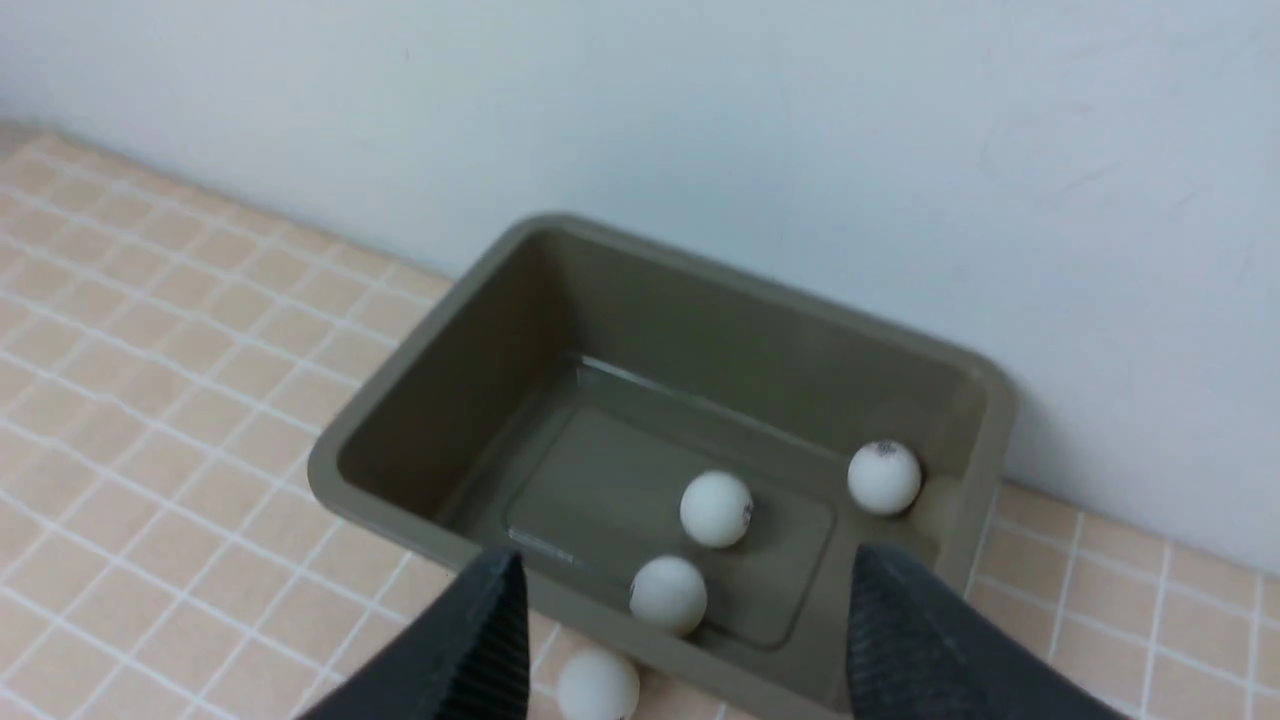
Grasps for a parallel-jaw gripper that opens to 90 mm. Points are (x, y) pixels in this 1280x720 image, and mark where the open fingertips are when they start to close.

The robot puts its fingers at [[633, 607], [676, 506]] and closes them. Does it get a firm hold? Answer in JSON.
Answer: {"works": false, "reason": "finger_hits_object"}

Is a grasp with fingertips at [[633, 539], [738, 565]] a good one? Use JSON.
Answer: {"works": false, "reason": "slips"}

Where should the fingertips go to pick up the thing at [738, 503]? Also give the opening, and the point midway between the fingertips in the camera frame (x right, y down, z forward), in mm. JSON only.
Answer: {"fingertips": [[662, 516], [766, 530]], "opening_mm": 59, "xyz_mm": [31, 83, 511]}

